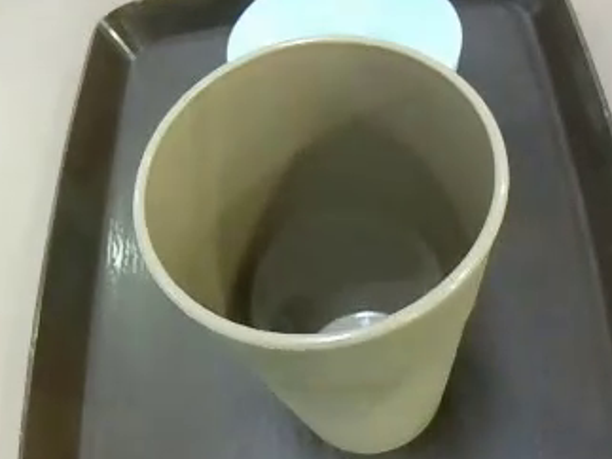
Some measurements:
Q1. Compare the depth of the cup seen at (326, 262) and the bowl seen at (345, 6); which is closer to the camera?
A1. The cup.

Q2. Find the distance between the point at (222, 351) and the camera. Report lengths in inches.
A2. Roughly 12.4 inches.

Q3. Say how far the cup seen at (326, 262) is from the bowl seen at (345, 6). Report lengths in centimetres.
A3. Roughly 15.7 centimetres.

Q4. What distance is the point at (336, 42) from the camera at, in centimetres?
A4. Roughly 17.8 centimetres.

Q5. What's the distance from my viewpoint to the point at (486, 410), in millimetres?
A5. Roughly 280 millimetres.

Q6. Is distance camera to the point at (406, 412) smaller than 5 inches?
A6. No.

